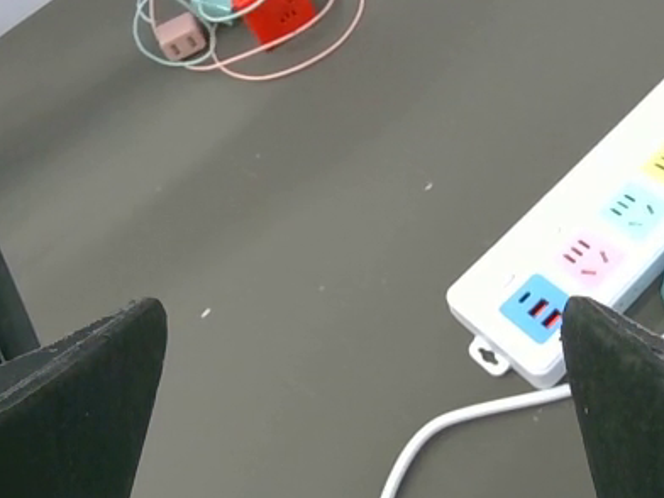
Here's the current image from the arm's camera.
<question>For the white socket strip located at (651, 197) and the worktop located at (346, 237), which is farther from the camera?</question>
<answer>The worktop.</answer>
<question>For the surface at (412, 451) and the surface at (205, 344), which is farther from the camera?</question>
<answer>The surface at (205, 344).</answer>
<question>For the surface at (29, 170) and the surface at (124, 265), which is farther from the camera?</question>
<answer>The surface at (29, 170).</answer>
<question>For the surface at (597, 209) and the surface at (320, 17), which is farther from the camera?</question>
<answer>The surface at (320, 17).</answer>
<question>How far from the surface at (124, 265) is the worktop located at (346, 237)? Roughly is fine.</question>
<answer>Around 189 millimeters.</answer>
